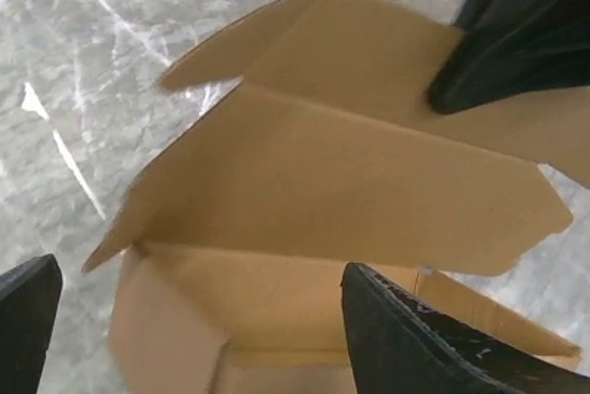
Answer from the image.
> How far left or right should I steer the arm to line up with the paper box at (x=326, y=166)? Report lengths in cm. Leave out the unit. Positive means right.
+5
> Tell me how far into the scene the paper box at (x=326, y=166) sits, measured from the camera. Report lengths in cm. Leave out the unit.
23
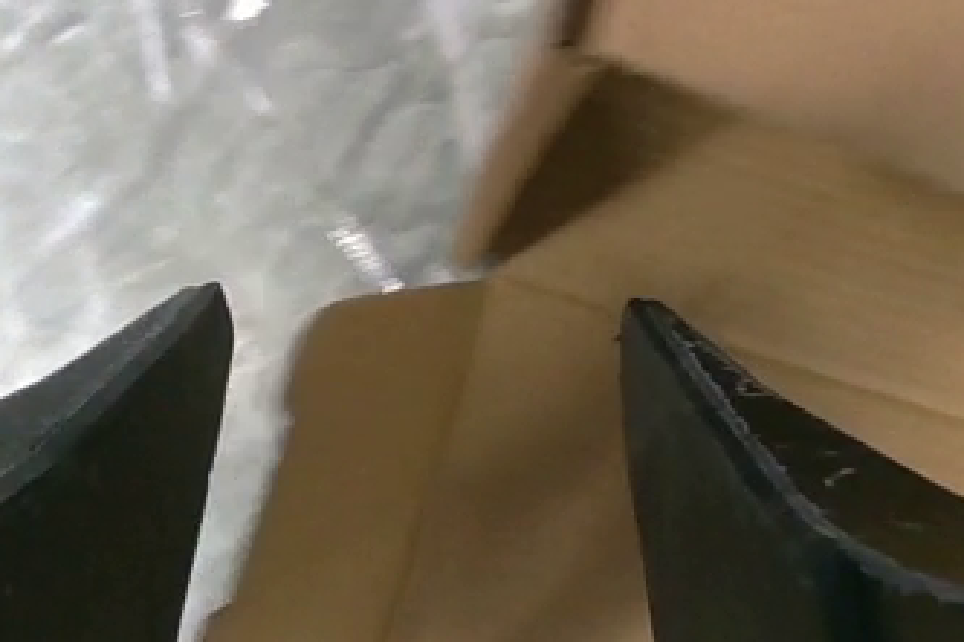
> How far left or right should I steer the arm to line up with the cardboard at (x=927, y=13)? Report lengths in cm. Leave out the unit. Positive means right.
+5
> Tell me how far into the scene the cardboard at (x=927, y=13) sits, measured from the camera. Report lengths in cm. Leave out the unit.
12
